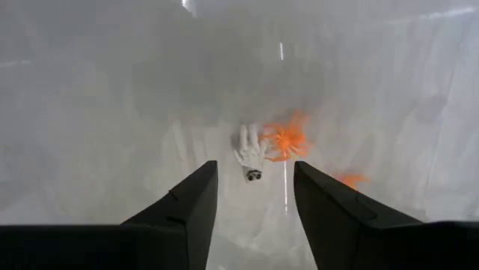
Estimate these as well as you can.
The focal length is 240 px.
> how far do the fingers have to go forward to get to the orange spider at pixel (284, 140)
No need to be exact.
About 4 cm.
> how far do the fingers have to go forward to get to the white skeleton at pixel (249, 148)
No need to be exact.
About 3 cm.
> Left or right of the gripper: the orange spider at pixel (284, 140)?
Pretty sure it's right.
